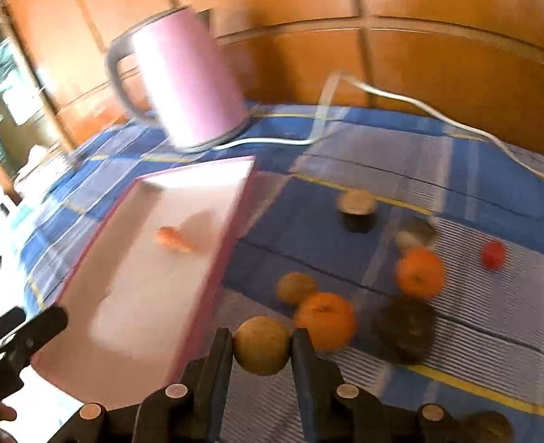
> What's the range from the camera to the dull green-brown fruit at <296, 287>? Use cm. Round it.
21
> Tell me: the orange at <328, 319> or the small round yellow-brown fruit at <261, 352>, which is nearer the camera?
small round yellow-brown fruit
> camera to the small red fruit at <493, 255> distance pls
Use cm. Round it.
19
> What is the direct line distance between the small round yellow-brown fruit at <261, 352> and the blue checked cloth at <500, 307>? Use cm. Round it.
20
